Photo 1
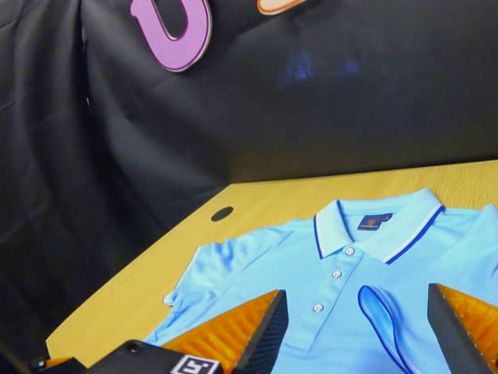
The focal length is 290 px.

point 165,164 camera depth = 32.1 inches
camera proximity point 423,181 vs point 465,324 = Point 465,324
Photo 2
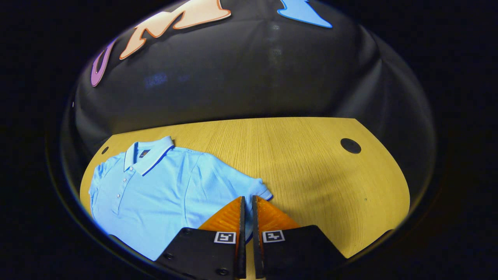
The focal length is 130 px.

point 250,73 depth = 10.2 inches
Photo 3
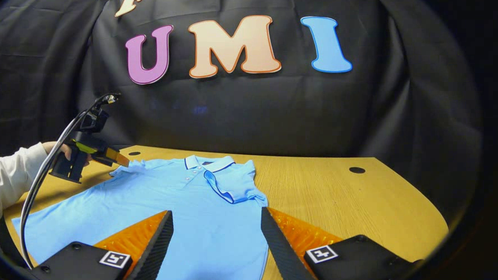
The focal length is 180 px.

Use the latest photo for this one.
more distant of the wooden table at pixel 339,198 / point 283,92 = Point 283,92
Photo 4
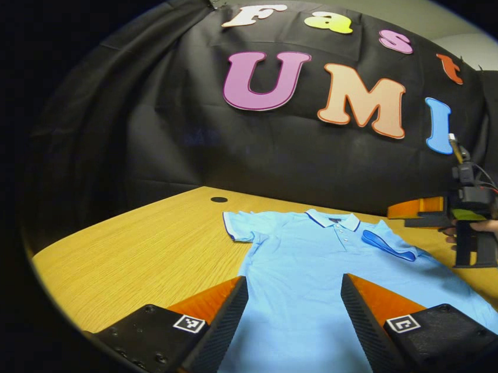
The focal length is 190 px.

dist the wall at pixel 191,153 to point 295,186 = 16.4 inches
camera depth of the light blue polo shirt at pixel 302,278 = 8.7 inches
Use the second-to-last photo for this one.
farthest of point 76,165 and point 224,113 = Point 224,113
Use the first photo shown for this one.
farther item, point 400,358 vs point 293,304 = Point 293,304
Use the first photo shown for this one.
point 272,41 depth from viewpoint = 16.0 inches
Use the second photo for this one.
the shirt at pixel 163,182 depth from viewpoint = 6.7 inches
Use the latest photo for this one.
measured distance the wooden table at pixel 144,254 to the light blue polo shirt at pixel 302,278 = 9.5 inches
